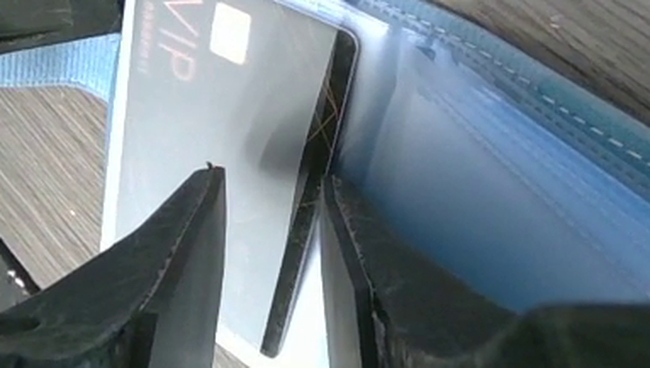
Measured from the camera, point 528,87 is twelve centimetres away.
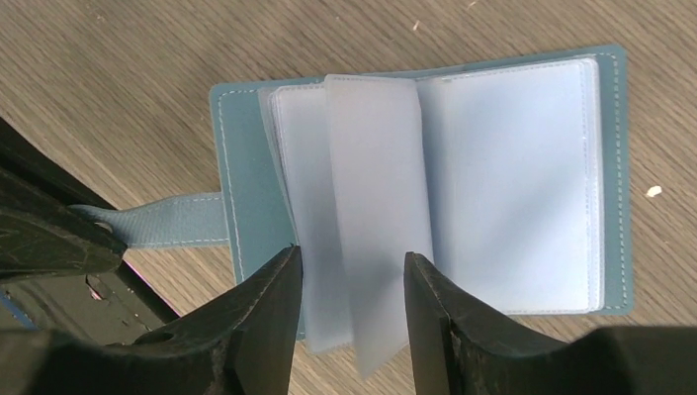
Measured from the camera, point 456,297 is ten centimetres away.
